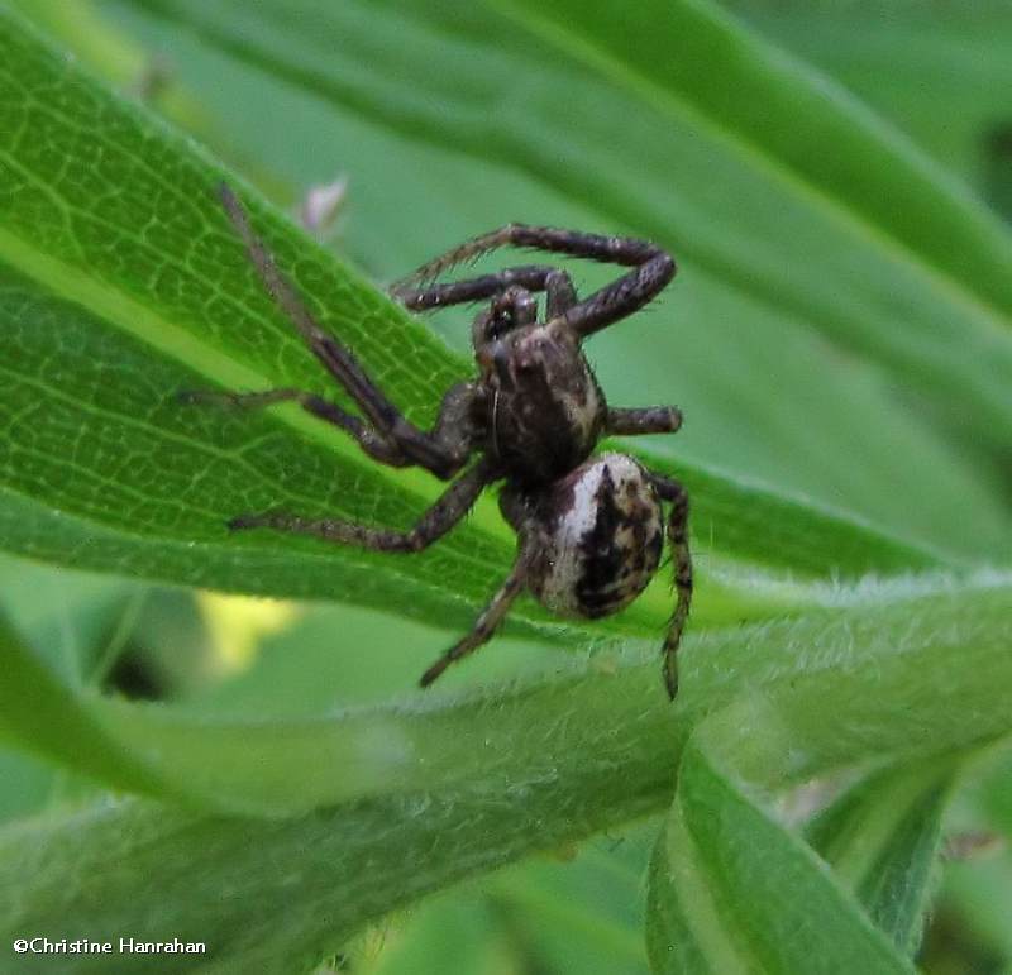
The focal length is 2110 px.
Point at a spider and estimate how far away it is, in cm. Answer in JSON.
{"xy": [511, 431], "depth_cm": 4.2}
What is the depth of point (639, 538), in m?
0.038
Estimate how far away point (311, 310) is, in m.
0.031
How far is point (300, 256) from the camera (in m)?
0.031
